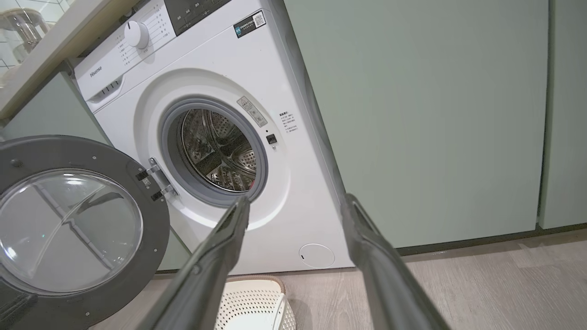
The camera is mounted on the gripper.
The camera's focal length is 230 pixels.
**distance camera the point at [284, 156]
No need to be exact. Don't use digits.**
Fifty-seven centimetres

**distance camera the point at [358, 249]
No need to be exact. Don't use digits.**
Eight centimetres

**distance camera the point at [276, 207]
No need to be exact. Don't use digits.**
Sixty-five centimetres

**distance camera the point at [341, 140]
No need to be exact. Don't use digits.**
Fifty-one centimetres

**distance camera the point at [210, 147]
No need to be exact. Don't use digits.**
Eighty-one centimetres

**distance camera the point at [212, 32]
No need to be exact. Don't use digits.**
Forty-six centimetres

